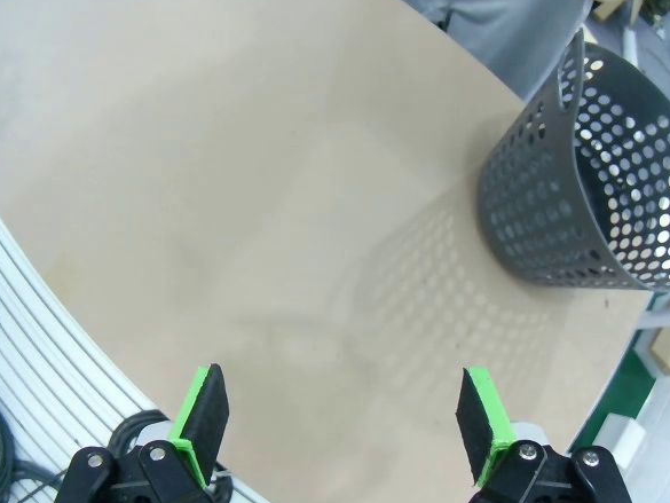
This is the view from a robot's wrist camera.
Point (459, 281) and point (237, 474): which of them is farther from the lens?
Point (459, 281).
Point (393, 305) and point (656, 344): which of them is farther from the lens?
Point (656, 344).
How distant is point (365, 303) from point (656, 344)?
Around 136.3 centimetres.
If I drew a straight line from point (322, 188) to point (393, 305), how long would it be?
Around 14.8 centimetres.
